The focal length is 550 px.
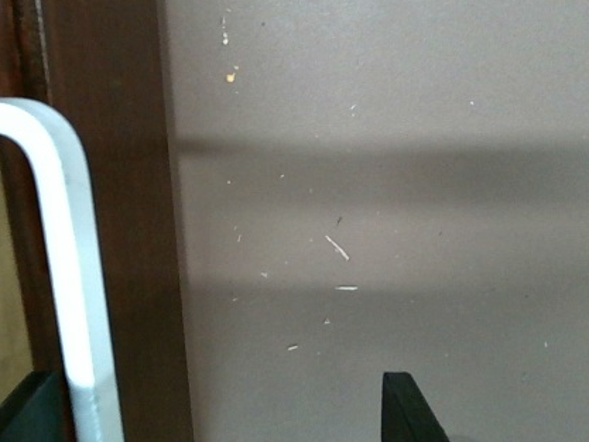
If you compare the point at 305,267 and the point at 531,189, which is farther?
the point at 305,267

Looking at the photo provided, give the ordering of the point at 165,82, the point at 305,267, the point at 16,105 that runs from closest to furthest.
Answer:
1. the point at 16,105
2. the point at 165,82
3. the point at 305,267

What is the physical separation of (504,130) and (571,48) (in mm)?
44

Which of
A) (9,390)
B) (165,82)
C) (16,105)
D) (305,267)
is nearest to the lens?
(16,105)

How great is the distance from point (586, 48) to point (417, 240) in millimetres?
115

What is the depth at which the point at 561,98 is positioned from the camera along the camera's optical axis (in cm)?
25.2

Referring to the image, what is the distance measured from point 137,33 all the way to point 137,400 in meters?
0.164

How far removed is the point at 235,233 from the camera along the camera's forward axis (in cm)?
29.3

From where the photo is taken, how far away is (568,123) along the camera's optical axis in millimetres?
255

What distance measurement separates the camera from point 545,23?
0.243m

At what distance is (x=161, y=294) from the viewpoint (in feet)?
0.900

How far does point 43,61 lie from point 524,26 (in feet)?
0.662

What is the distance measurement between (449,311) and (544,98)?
11.4 centimetres

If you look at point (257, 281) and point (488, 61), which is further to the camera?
point (257, 281)

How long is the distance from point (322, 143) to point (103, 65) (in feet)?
0.371

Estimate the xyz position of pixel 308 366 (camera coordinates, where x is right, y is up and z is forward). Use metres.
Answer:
(0.007, -0.080, 0.312)

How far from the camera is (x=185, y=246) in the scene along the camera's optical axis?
0.298m

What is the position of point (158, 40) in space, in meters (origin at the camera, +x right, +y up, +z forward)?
(-0.067, 0.089, 0.261)

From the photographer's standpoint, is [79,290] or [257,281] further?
[257,281]

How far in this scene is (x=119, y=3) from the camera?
21.4 cm

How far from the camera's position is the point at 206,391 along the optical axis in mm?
327

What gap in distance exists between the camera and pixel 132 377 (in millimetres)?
239

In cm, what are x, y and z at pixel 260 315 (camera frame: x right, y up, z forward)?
(-1.9, -5.2, 30.6)
